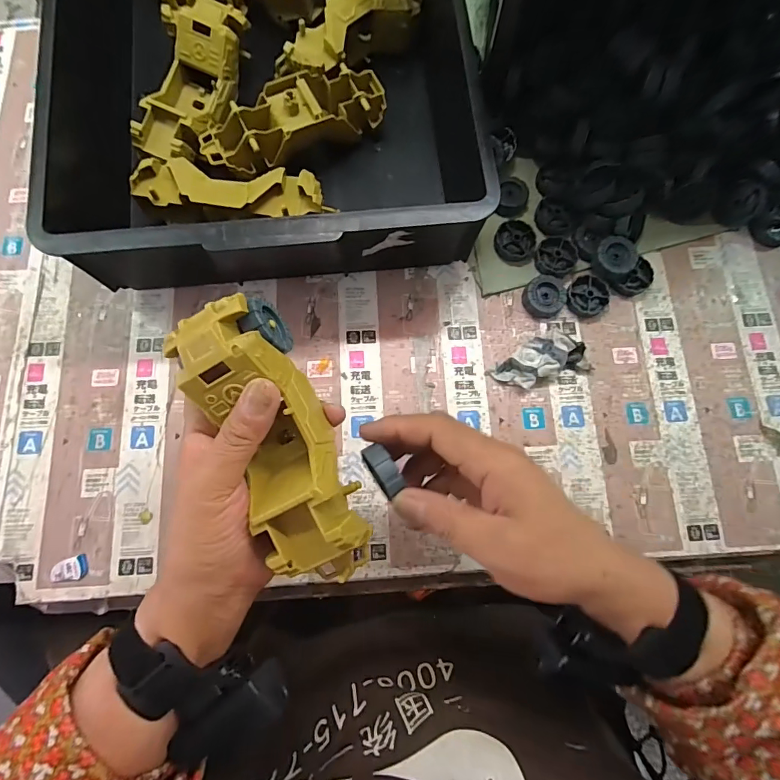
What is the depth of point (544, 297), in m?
0.401
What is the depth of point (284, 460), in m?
0.221
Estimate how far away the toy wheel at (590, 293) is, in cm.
41.0
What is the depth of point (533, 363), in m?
0.379
